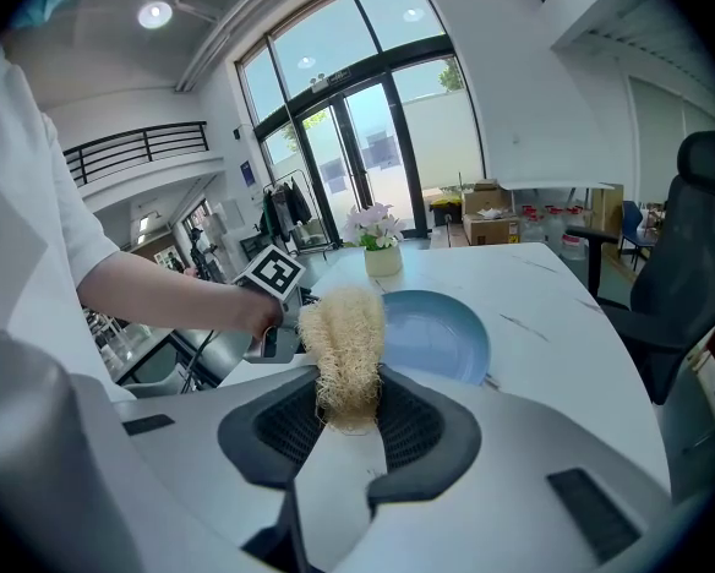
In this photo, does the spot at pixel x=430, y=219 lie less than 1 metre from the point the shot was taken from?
No.
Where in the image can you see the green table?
I can't tell, because I don't see any green table.
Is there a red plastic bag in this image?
No.
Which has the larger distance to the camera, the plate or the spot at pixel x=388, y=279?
The spot at pixel x=388, y=279.
